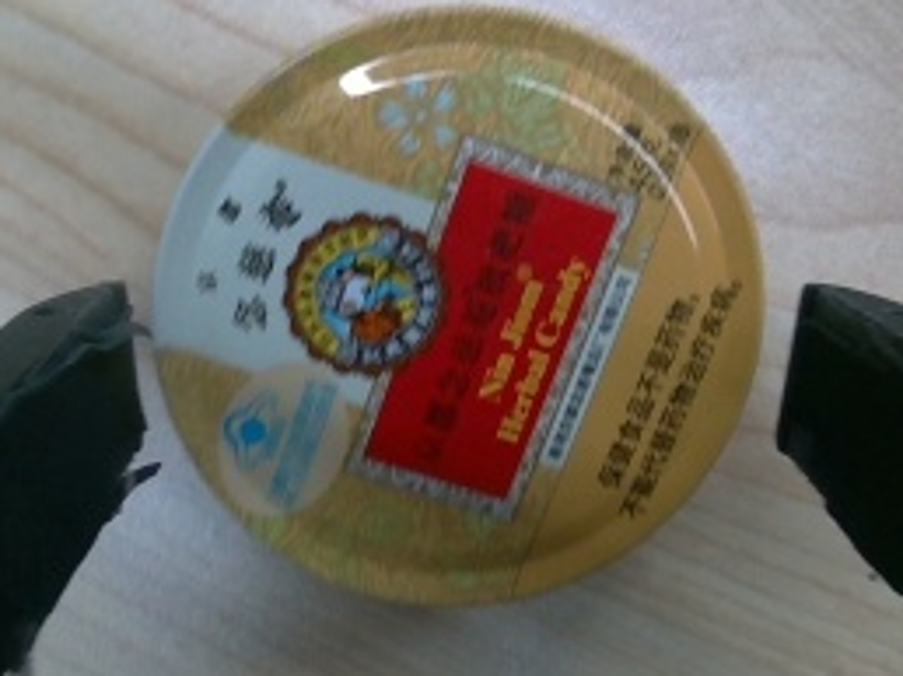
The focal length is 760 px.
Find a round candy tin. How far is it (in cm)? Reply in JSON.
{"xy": [456, 302], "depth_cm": 8.5}
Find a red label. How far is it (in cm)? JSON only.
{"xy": [526, 239], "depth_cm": 8.4}
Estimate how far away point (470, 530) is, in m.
0.09
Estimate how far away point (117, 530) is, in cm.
11.3
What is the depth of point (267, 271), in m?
0.08
